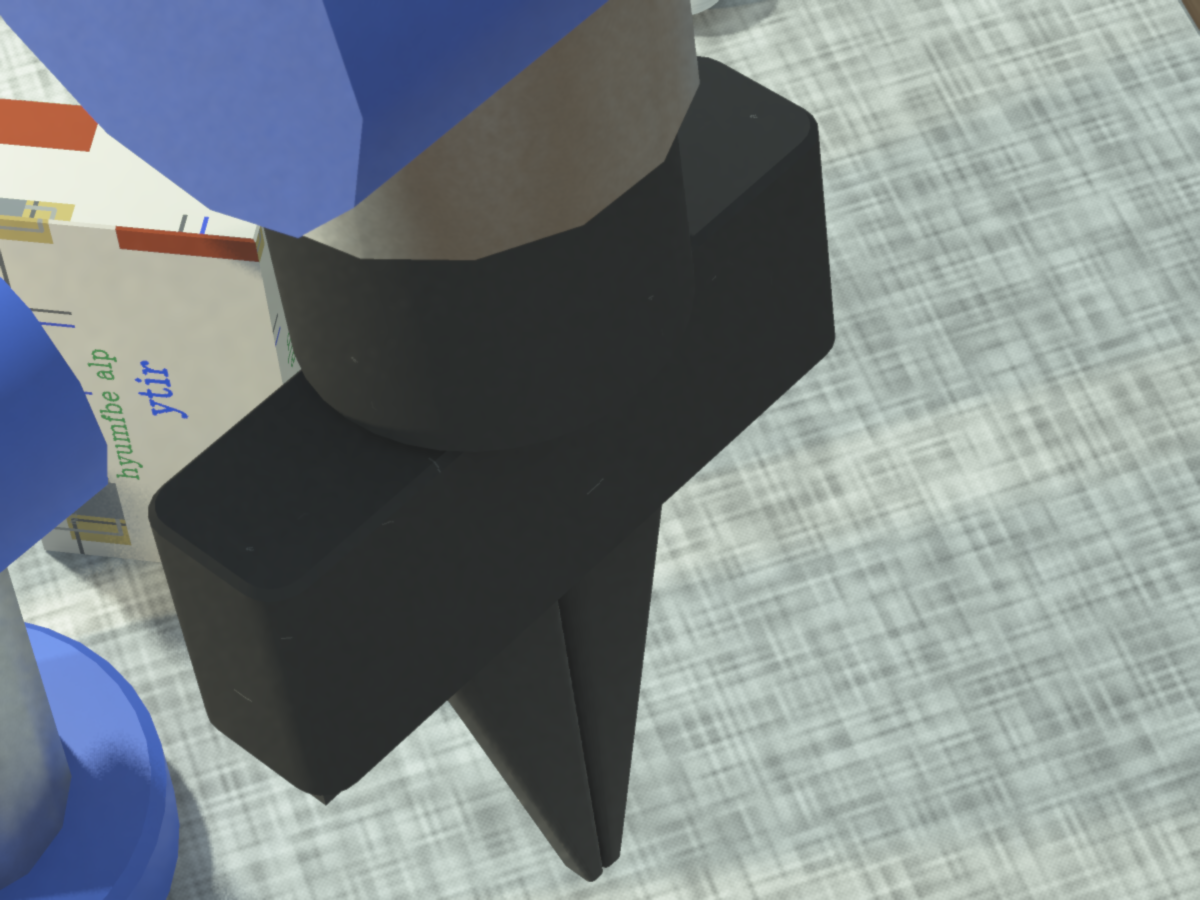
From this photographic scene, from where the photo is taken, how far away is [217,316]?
3.577 ft

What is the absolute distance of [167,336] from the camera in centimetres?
110.2

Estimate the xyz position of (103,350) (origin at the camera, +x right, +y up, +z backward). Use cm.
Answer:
(-14.4, 2.9, -111.2)

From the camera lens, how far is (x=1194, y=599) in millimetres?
1174

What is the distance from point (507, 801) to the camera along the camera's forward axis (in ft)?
3.752

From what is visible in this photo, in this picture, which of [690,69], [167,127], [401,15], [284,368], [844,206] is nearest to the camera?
[401,15]

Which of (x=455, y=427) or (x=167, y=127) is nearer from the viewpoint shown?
(x=167, y=127)

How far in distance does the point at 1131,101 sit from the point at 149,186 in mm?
378

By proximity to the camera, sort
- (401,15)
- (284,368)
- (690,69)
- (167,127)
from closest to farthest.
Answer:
(401,15) → (167,127) → (690,69) → (284,368)

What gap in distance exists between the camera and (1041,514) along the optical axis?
1.195 m

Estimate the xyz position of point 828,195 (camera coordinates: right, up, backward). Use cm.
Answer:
(7.6, 8.4, -127.5)

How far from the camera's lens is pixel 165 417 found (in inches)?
44.69

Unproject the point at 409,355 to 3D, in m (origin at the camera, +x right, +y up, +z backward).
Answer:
(-0.030, 0.015, -0.596)

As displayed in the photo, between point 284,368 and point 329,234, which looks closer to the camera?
point 329,234

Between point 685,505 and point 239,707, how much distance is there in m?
0.574

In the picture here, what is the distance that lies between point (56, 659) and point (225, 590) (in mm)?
543

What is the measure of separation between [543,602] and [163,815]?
473 millimetres

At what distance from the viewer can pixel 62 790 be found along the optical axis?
3.621 ft

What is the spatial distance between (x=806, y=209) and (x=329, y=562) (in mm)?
114

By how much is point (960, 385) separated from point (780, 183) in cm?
58.1

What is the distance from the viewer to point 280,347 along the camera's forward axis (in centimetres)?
110.4

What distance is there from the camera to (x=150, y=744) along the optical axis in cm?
112.1

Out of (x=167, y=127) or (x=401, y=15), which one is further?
(x=167, y=127)
